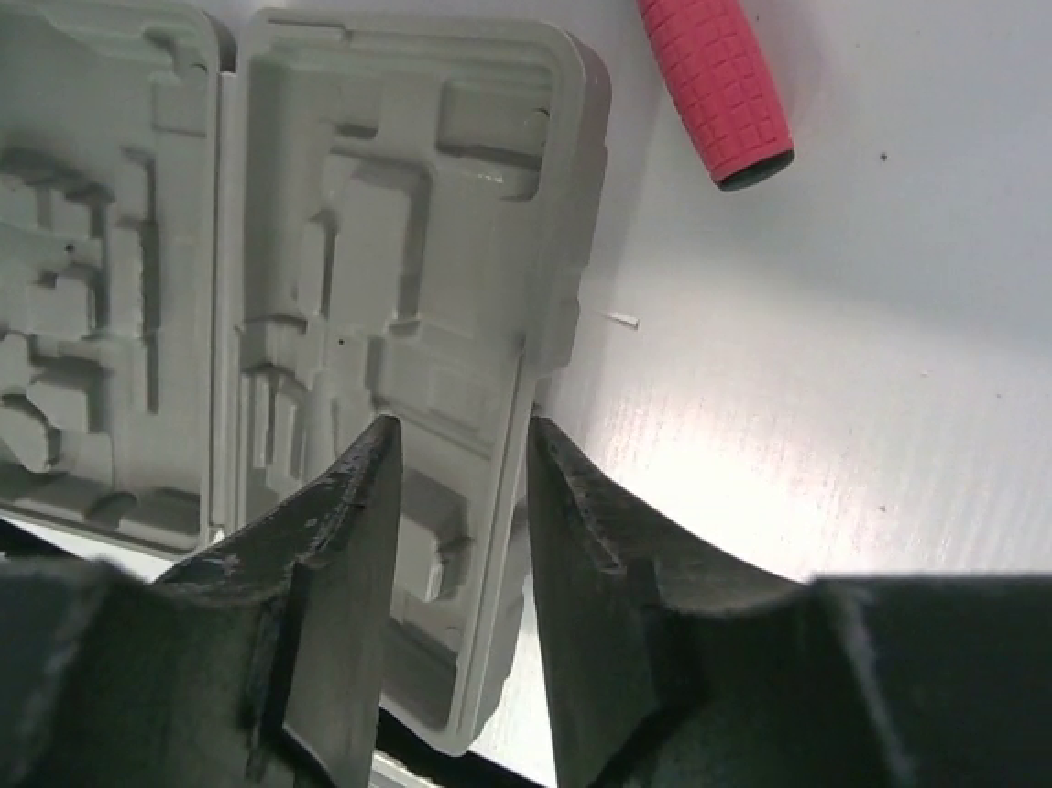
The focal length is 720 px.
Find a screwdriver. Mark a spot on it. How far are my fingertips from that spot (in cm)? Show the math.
Where the fingertips would meet: pixel (462, 429), depth ≈ 14.9 cm
Screwdriver: pixel (710, 39), depth ≈ 16.3 cm
Ahead = object depth - fingertip depth = 16.3 - 14.9 = 1.4 cm
Right of the fingertips ≈ 5.7 cm
Down from the fingertips ≈ -8.8 cm
Straight-line distance = √(ahead² + right² + down²) = √(1.4² + 5.7² + (-8.8)²) = 10.6 cm
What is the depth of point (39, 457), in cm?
29.4
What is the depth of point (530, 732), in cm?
25.8
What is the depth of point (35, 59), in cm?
25.5
